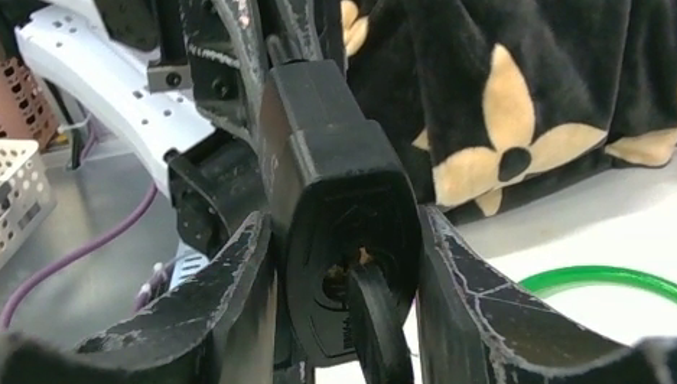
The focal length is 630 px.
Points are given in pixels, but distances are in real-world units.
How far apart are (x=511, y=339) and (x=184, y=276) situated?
0.543 m

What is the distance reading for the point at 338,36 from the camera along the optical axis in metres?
0.240

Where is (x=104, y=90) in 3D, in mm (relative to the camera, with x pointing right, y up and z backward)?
(-180, 79, -482)

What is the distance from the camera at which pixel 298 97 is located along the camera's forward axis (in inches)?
5.49

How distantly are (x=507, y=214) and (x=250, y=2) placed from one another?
42.4 cm

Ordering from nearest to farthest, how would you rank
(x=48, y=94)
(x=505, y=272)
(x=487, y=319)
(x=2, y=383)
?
(x=2, y=383) < (x=487, y=319) < (x=505, y=272) < (x=48, y=94)

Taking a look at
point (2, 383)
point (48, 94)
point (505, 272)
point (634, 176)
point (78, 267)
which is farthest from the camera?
point (48, 94)

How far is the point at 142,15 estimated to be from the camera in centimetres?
33.5

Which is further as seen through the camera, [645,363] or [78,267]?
[78,267]

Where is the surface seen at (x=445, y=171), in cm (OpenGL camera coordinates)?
(8.5, 1.7, -49.4)

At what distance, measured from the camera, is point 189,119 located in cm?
47.8

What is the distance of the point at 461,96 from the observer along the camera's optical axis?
48.8cm

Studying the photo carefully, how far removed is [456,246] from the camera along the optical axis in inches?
4.57

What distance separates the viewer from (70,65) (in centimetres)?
49.2

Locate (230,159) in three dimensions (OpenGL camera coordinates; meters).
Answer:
(-0.080, 0.025, -0.464)

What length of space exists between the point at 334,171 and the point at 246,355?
38mm

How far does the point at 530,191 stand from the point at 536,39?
5.59 inches

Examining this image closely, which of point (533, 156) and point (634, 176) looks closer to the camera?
point (533, 156)

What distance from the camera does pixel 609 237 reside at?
20.44 inches

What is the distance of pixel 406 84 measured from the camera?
51.0 cm

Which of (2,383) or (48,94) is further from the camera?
(48,94)

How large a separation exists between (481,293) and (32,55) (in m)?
0.526

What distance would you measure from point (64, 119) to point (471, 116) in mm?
538
